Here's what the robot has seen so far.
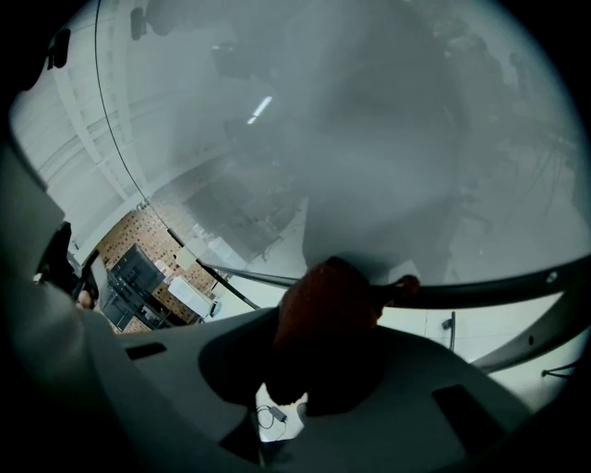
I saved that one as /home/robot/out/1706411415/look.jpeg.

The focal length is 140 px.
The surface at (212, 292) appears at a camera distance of 2.39 m.
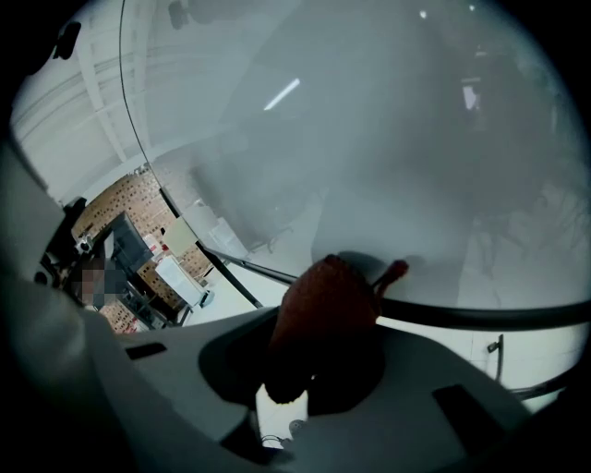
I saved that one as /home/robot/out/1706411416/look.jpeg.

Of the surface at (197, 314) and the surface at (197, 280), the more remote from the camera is the surface at (197, 280).
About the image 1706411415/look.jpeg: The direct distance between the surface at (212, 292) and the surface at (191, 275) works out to 0.57 m.
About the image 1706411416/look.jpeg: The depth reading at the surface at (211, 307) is 1.70 m.
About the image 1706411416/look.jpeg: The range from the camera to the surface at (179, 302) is 1.98 m.
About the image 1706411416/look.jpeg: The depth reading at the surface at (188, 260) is 2.16 m.
